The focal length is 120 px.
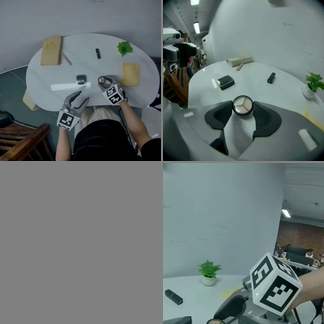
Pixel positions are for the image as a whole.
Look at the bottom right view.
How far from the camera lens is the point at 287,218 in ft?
18.548

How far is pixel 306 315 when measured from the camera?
380mm

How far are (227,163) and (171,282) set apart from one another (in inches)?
30.46

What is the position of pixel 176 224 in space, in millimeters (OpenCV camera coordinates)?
(-293, -95, 464)

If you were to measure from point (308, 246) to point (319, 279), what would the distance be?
552.7 centimetres

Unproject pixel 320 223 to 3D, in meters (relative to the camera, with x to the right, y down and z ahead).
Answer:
(3.473, -0.961, 5.025)

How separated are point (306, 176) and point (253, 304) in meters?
3.438

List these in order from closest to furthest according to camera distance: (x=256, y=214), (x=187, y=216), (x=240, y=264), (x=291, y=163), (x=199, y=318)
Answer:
(x=199, y=318)
(x=187, y=216)
(x=240, y=264)
(x=256, y=214)
(x=291, y=163)

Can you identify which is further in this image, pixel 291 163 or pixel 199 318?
pixel 291 163

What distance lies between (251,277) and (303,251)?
4.313 metres

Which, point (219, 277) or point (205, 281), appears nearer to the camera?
point (205, 281)

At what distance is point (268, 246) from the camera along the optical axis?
176.7 cm

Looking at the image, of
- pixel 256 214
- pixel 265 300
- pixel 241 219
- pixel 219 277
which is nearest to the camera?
pixel 265 300

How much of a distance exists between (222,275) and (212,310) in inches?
12.13

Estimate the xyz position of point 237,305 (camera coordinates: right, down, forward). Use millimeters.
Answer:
(-11, 150, 259)

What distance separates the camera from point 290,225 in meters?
5.575

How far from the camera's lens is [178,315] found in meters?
0.244

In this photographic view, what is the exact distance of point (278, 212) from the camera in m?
1.961

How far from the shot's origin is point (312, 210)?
4765mm

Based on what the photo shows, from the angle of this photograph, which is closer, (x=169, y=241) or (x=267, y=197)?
(x=169, y=241)

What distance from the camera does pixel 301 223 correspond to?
538.7cm

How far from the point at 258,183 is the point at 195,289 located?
112.4 cm

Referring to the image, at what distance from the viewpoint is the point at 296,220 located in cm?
546.4
